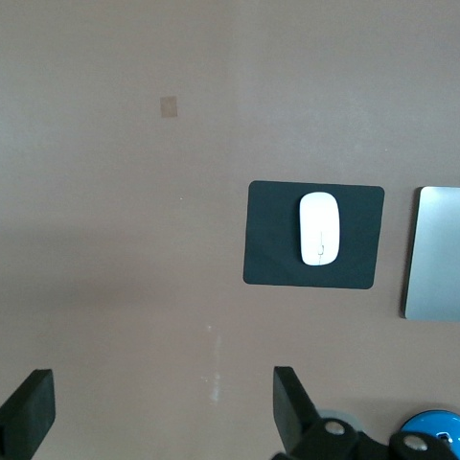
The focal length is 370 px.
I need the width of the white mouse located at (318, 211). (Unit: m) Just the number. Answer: 0.059
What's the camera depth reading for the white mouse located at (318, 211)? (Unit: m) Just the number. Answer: 0.553
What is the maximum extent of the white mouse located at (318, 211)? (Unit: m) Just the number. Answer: 0.111
